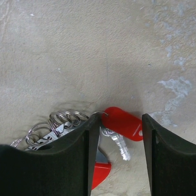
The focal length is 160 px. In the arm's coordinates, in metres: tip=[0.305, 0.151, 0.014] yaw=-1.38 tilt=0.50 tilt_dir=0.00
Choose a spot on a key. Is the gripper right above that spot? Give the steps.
Key: at (121, 122)
Where the gripper would land: (120, 117)
Error right in the picture ≈ 0.001 m
Error up in the picture ≈ -0.006 m
Picture right, in the arm's axes = (cos(yaw), sin(yaw)) = (cos(-1.38), sin(-1.38)) = (0.190, -0.982)
Picture up, in the arm's axes = (-sin(yaw), cos(yaw)) = (0.982, 0.190)
Move = error right × picture right + error up × picture up = 0.001 × (0.190, -0.982) + (-0.006) × (0.982, 0.190) = (-0.006, -0.002) m
Target = tip + move = (0.305, 0.151) + (-0.006, -0.002) = (0.299, 0.149) m
Distance to move = √((-0.006)² + (-0.002)²) = 0.006 m
Lined up (within 0.02 m)? 0.006 < 0.02, so yes
